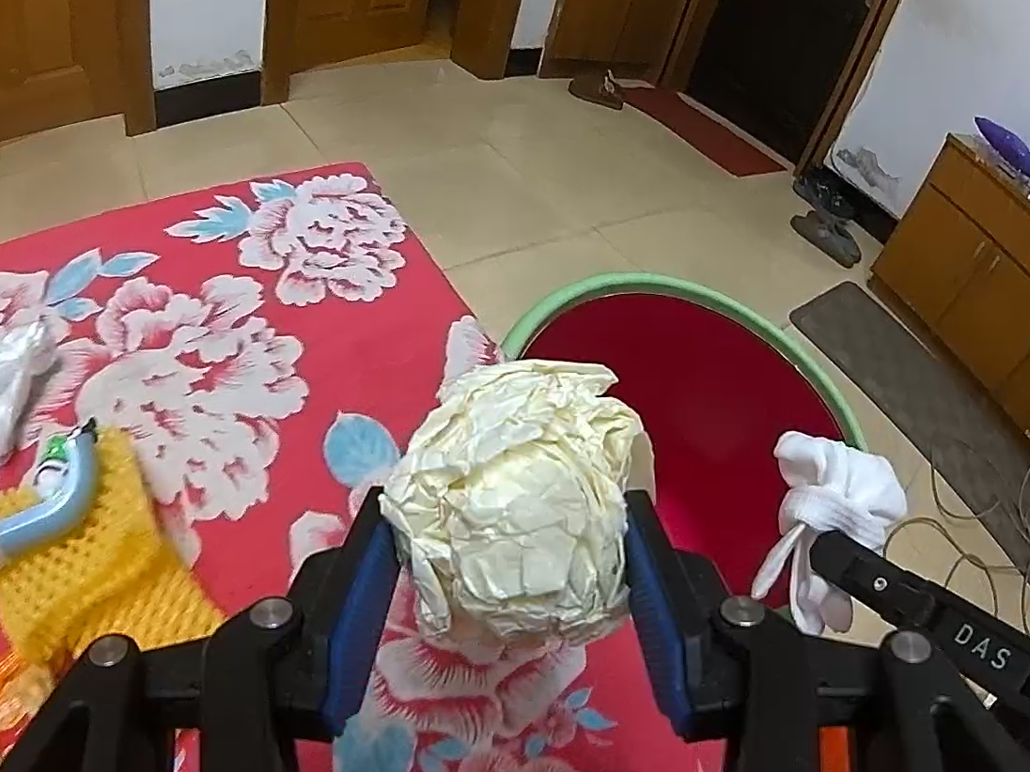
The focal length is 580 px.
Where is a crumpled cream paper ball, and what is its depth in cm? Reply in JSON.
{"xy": [516, 504], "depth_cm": 9.3}
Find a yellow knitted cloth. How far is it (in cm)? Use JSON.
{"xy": [84, 561], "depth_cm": 14.4}
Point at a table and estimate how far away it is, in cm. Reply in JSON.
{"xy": [243, 392], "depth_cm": 24.8}
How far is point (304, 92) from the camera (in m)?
1.74
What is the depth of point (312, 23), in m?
1.76
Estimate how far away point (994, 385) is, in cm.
130.6
